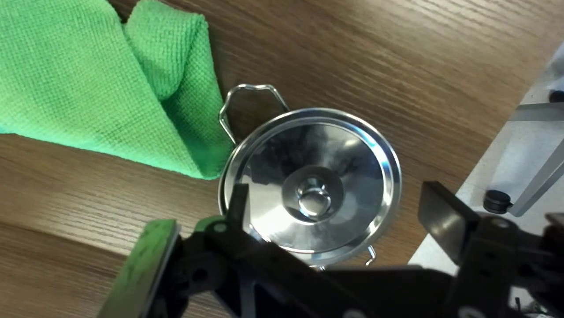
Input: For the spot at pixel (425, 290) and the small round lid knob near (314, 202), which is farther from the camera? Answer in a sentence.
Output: My answer is the small round lid knob near (314, 202).
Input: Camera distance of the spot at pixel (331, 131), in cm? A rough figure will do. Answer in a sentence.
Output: It's 17 cm away.
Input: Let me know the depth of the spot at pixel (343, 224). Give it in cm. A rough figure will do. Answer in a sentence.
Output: I'd estimate 19 cm.
